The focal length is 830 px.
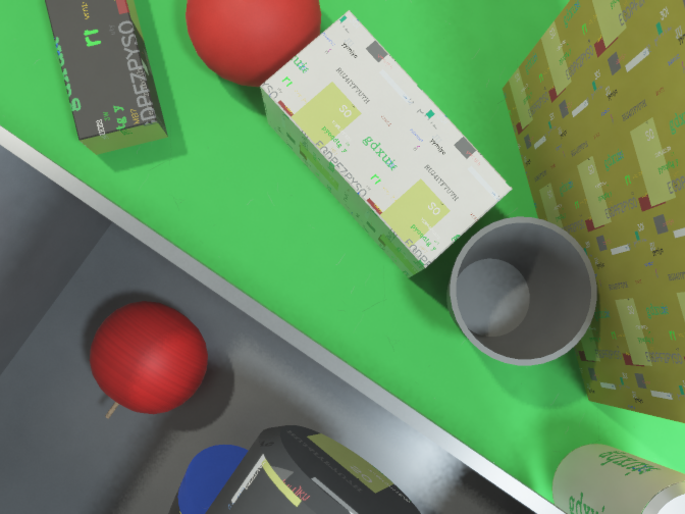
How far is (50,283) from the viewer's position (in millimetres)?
455

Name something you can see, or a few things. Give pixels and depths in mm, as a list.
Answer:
- cup (522, 291): 491 mm
- box (380, 145): 421 mm

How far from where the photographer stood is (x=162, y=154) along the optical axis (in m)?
0.495

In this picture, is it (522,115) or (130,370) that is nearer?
(130,370)

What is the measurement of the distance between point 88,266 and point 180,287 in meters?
0.055

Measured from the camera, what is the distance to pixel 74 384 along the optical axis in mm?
477

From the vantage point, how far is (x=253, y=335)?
0.484 m

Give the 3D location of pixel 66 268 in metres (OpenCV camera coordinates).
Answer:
(-0.154, 0.007, 0.464)

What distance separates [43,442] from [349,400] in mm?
175

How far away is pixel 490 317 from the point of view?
0.489 metres

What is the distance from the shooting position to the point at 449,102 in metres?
0.504

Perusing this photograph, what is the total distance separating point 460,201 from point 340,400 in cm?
14.2

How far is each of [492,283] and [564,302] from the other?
5.6 cm

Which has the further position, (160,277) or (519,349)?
(160,277)

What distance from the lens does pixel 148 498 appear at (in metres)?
0.473

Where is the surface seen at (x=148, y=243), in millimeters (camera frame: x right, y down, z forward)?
(-63, -4, 270)

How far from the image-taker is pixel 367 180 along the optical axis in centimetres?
41.9
